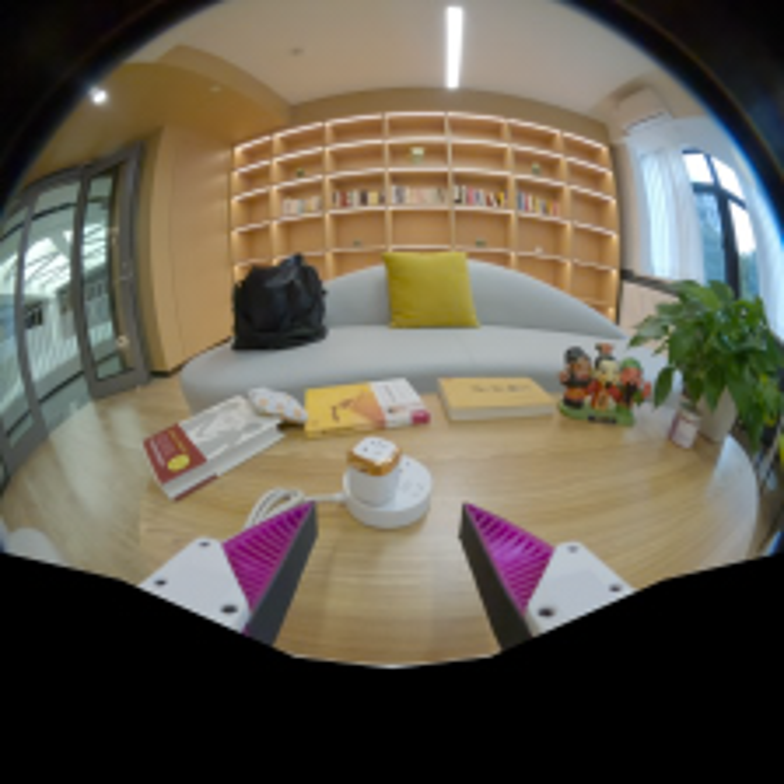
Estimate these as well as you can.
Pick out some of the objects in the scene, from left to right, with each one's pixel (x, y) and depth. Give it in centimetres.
red and white book: [197, 449]; 36.0 cm
black backpack: [274, 306]; 98.4 cm
yellow book: [365, 404]; 52.8 cm
small bottle: [372, 477]; 27.4 cm
white round charging base: [411, 498]; 30.4 cm
yellow pillow: [425, 288]; 128.4 cm
yellow book: [460, 397]; 53.0 cm
light gray sofa: [526, 327]; 136.5 cm
colorful figurine: [575, 376]; 47.3 cm
colorful figurine: [603, 393]; 47.7 cm
colorful figurine: [635, 386]; 43.4 cm

